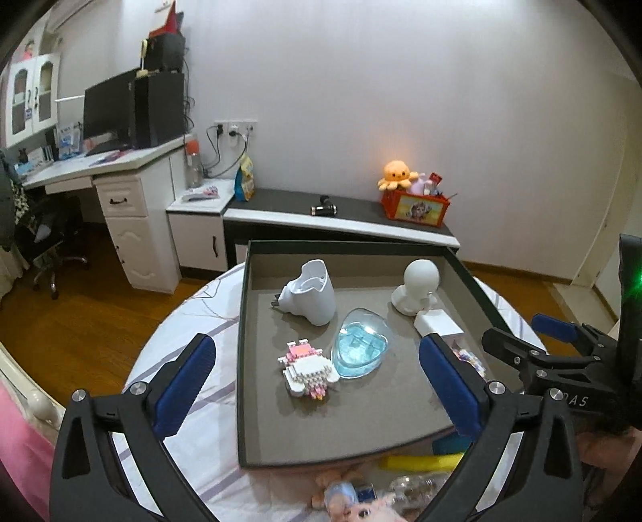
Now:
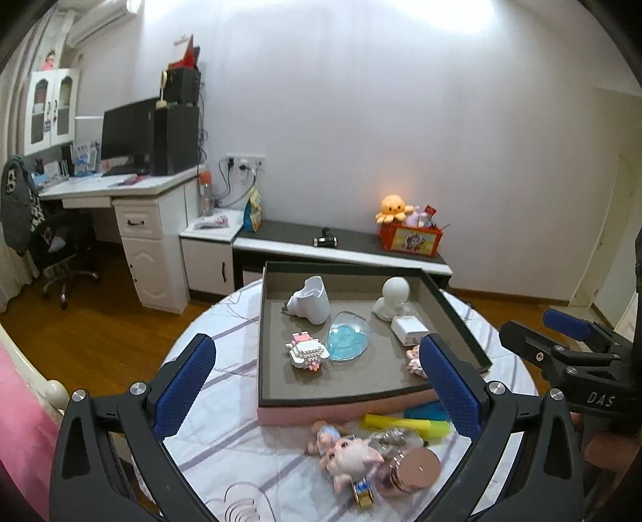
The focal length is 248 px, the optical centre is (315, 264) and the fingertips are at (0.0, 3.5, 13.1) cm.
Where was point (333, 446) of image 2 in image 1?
[348, 514]
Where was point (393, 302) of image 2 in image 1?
[418, 293]
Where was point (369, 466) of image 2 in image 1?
out of view
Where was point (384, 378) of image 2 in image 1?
[411, 401]
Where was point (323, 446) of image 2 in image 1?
[334, 513]
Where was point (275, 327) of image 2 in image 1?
[263, 330]
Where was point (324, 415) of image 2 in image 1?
[333, 465]
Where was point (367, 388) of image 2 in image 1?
[388, 416]
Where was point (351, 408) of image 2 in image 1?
[372, 458]
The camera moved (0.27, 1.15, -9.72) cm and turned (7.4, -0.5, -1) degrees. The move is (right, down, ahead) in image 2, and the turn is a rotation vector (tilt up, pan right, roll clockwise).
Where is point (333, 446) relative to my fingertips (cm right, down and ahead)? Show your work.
In image 1: (348, 514)
Lens distortion: too large to triangulate
Estimated depth ≈ 17.0 cm
Right of the camera ≈ 1.6 cm
Down from the camera ≈ 15.6 cm
From the fingertips = (right, down, depth) − fingertips = (1.6, 15.6, 17.0) − (0.0, 3.5, 13.1) = (1.6, 12.1, 3.9) cm
If I closed now, would that point be between the fingertips? no
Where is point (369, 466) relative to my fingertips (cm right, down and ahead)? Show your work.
In image 1: out of view, so can't triangulate
Estimated depth ≈ 14.3 cm
Right of the camera ≈ 4.3 cm
Down from the camera ≈ 15.9 cm
From the fingertips = (right, down, depth) − fingertips = (4.3, 15.9, 14.3) − (0.0, 3.5, 13.1) = (4.3, 12.4, 1.2) cm
If I closed now, would that point be between the fingertips? no
